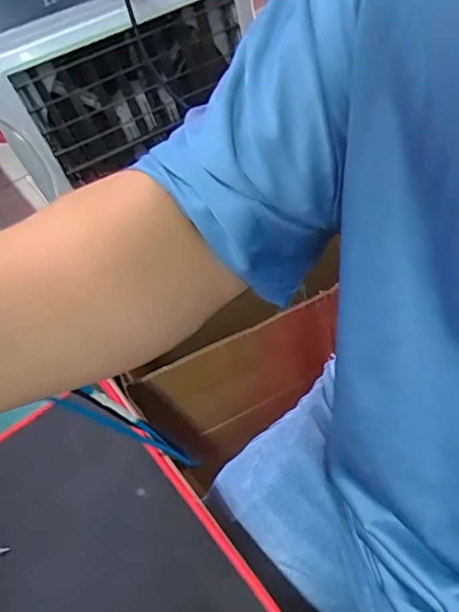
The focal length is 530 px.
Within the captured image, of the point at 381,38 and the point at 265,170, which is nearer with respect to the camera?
the point at 381,38

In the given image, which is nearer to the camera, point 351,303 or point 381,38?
point 381,38

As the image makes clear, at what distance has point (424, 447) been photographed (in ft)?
1.121

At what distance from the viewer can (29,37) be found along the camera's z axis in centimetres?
73.0

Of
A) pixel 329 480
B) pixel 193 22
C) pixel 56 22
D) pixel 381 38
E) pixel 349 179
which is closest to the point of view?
pixel 381 38

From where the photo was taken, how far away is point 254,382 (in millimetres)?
763

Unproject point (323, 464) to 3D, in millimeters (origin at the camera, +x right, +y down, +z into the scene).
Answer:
(89, 149, 479)

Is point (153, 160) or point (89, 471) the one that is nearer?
point (153, 160)

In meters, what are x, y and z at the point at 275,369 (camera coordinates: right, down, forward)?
(0.071, 0.094, 0.767)

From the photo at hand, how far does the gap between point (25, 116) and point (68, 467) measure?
527 millimetres

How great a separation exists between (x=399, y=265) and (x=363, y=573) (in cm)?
31.1

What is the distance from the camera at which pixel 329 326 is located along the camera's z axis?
77.2 cm

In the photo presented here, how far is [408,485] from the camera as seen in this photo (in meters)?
0.359

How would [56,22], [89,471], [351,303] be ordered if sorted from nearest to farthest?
[351,303] → [89,471] → [56,22]

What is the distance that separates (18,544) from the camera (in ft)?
1.297

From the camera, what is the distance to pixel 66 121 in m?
0.809

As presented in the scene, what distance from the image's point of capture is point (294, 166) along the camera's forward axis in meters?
0.283

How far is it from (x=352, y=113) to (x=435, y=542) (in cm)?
30.4

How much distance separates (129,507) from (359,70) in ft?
1.068

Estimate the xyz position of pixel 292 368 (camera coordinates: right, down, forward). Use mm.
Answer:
(98, 94, 779)

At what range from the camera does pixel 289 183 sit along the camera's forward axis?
0.289 m

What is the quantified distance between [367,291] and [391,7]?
140 millimetres

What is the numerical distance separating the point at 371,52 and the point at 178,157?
0.127 m
